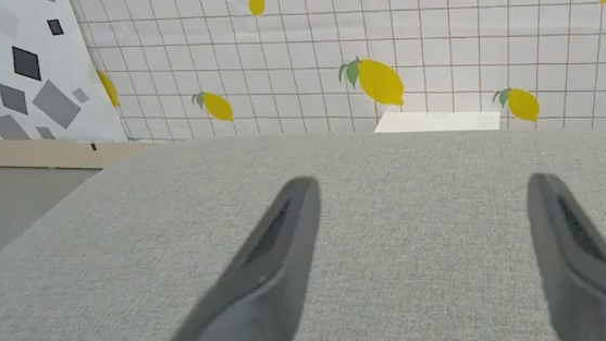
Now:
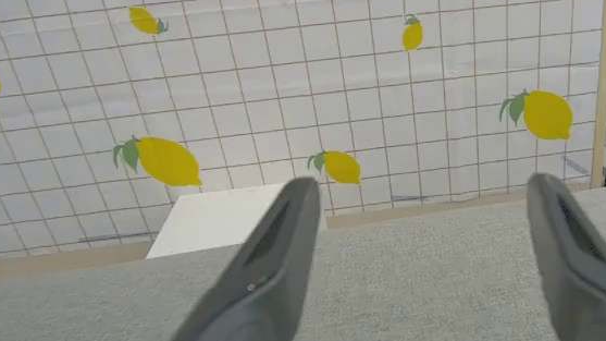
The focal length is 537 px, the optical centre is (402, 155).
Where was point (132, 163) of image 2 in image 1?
[352, 80]
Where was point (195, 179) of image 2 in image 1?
[398, 99]
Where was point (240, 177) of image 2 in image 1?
[436, 102]
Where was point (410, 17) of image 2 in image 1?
out of view
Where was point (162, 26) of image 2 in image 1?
out of view
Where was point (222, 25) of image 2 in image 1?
out of view
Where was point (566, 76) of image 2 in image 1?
out of view
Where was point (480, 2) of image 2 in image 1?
out of view
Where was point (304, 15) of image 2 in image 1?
out of view
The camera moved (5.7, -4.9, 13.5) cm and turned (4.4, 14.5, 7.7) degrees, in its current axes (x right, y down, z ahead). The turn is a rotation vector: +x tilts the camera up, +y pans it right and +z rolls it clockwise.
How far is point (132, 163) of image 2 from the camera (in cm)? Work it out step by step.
Same point in image 1: (352, 80)
Lens distortion: small
Corrected for the turn = (352, 80) rotated by (-4.4, -14.5, -7.7) degrees = (202, 136)
Shift in x = 202 - 132 = 70 px
Pixels from centre = 202 - 402 = -200 px
Depth = (focal length * move right - pixels from centre * move ahead) / shift = (537 * 5.7 - (-200) * 13.5) / 70 = (3060.9 - (-2700)) / 70 = 5760.9 / 70 = 82.3 cm
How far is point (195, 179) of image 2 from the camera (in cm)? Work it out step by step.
Same point in image 1: (398, 99)
Lens distortion: small
Corrected for the turn = (398, 99) rotated by (-4.4, -14.5, -7.7) degrees = (255, 150)
Shift in x = 255 - 195 = 60 px
Pixels from centre = 255 - 402 = -147 px
Depth = (focal length * move right - pixels from centre * move ahead) / shift = (537 * 5.7 - (-147) * 13.5) / 60 = (3060.9 - (-1984.5)) / 60 = 5045.4 / 60 = 84.1 cm
